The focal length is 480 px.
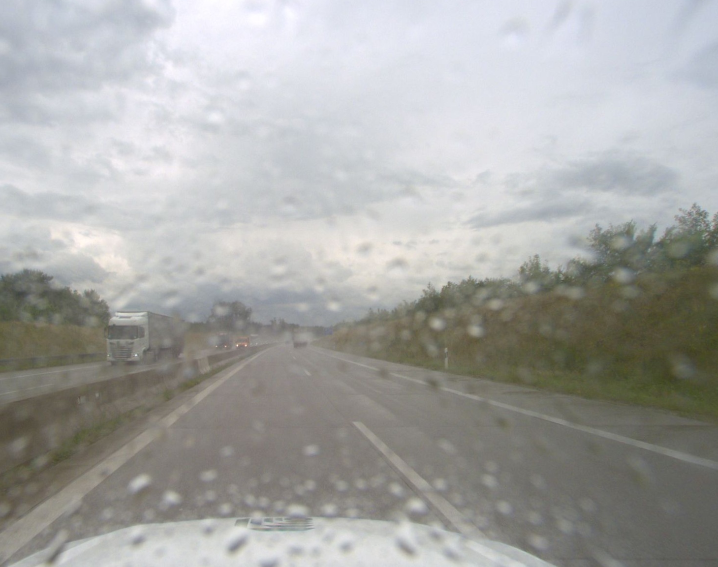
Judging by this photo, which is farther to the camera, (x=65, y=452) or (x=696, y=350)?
(x=696, y=350)

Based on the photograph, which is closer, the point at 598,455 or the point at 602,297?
the point at 598,455

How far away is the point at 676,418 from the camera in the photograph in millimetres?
9736

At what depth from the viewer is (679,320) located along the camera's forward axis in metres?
19.8

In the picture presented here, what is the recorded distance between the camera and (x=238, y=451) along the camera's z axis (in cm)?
607

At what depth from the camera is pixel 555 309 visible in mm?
29556

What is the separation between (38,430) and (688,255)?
95.0 feet

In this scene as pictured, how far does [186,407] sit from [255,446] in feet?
14.3

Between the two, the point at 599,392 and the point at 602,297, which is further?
the point at 602,297

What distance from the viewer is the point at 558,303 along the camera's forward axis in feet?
99.9

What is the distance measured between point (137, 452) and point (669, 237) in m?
30.3

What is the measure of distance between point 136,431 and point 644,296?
22767 millimetres

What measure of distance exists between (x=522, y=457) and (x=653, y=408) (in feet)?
20.5

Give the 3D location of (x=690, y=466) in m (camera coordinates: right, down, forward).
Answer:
(3.69, 2.12, 6.12)

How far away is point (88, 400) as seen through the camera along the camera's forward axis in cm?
713

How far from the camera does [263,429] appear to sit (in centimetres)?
767

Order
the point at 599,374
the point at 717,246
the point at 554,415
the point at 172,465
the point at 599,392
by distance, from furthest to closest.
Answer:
the point at 717,246 > the point at 599,374 > the point at 599,392 > the point at 554,415 > the point at 172,465

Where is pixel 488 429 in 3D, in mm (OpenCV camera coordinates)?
(2026, 2380, 8150)

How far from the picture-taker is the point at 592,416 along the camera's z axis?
31.7ft

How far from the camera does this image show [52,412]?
6773 mm

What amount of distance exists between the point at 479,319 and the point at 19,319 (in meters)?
43.0

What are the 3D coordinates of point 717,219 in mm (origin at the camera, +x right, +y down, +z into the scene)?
(17518, -2935, 28717)

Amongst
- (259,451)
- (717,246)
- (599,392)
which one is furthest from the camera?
(717,246)
